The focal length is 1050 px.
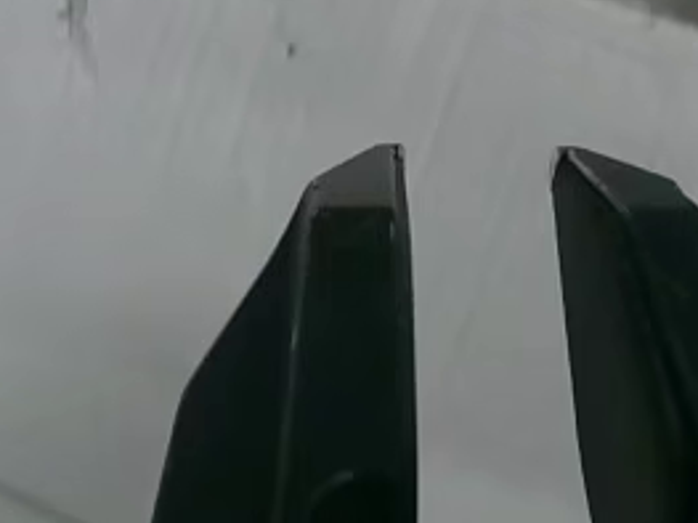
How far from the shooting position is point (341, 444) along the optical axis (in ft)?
0.206

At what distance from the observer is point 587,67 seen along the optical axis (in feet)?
0.550

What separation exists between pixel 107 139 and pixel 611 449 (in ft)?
0.429

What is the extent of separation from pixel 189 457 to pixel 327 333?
1.1 centimetres

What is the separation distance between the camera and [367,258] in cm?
7.5

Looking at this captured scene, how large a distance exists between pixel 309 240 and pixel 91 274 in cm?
12.1

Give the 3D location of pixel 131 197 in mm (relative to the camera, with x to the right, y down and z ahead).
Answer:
(-38, -11, 186)

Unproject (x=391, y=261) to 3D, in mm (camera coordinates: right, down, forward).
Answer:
(3, 0, 75)

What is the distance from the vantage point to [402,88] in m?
0.174

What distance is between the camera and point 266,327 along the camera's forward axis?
74 millimetres

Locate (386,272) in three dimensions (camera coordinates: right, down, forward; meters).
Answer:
(0.003, 0.001, 0.074)

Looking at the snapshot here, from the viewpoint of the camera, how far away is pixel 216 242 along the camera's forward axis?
18.4cm

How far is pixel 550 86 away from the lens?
0.169m

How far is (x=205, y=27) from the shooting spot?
0.589 ft

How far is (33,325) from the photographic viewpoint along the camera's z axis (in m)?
0.195

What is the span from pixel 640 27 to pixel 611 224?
9.8 centimetres

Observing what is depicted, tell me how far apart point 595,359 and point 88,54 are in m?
0.129
